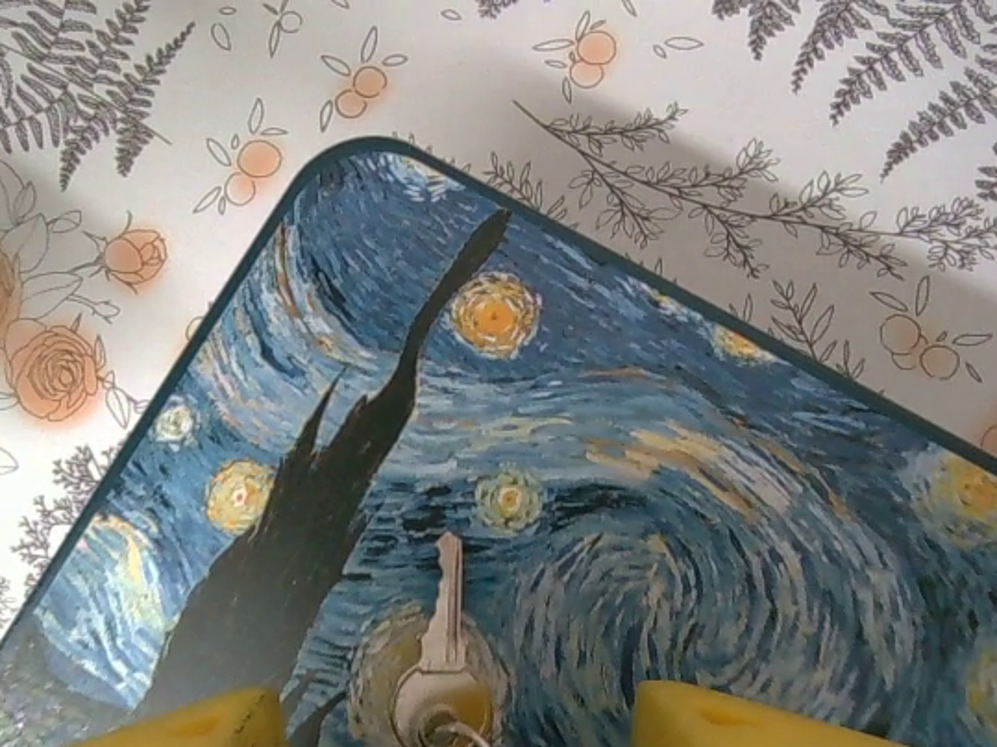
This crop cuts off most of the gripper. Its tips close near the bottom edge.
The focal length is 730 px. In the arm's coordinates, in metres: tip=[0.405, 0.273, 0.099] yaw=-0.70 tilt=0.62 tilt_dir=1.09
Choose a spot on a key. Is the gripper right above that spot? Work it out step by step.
Key: pixel (443, 620)
Spot straight below the gripper: (466, 707)
Offset right in the image ~ -0.002 m
Offset up in the image ~ 0.012 m
Image right, in the arm's axes = (cos(yaw), sin(yaw)) = (cos(-0.70), sin(-0.70)) = (0.765, -0.644)
Image up, in the arm's axes = (-sin(yaw), cos(yaw)) = (0.644, 0.765)
Move = offset right * image right + offset up * image up = -0.002 * (0.765, -0.644) + 0.012 * (0.644, 0.765) = (0.006, 0.010) m
Target = tip + move = (0.405, 0.273) + (0.006, 0.010) = (0.411, 0.283) m
Distance to move = sqrt(0.006**2 + 0.010**2) = 0.012 m
Lined up (within 0.02 m)? 0.012 < 0.02, so yes
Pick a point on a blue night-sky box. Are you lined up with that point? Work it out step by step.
Blue night-sky box: pixel (687, 479)
Spot straight below the gripper: (466, 707)
Offset right in the image ~ 0.032 m
Offset up in the image ~ 0.031 m
Image right, in the arm's axes = (cos(yaw), sin(yaw)) = (cos(-0.70), sin(-0.70)) = (0.765, -0.644)
Image up, in the arm's axes = (-sin(yaw), cos(yaw)) = (0.644, 0.765)
Move = offset right * image right + offset up * image up = 0.032 * (0.765, -0.644) + 0.031 * (0.644, 0.765) = (0.044, 0.003) m
Target = tip + move = (0.405, 0.273) + (0.044, 0.003) = (0.449, 0.276) m
Distance to move = sqrt(0.044**2 + 0.003**2) = 0.044 m
Lined up (within 0.02 m)? 0.044 >= 0.02, so no
